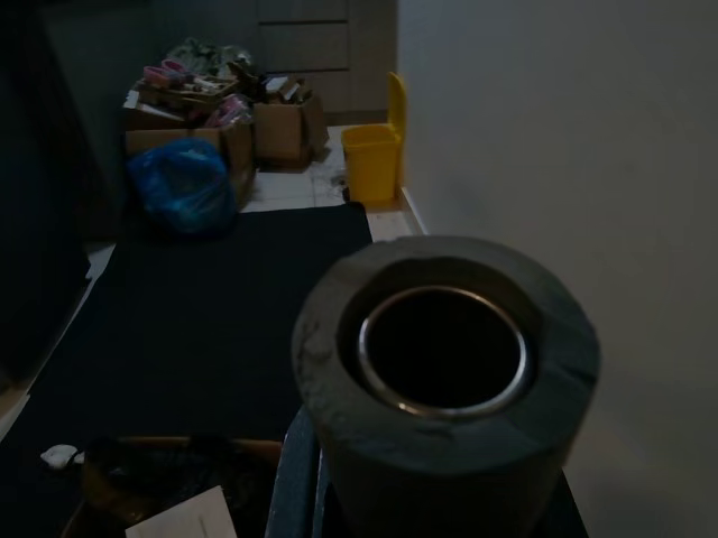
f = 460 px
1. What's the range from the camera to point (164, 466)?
69.7cm
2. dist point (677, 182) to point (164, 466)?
77.4cm
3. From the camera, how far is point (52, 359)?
116.0cm
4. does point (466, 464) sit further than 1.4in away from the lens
yes
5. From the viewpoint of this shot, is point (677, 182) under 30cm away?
no
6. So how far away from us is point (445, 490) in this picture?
7.3cm
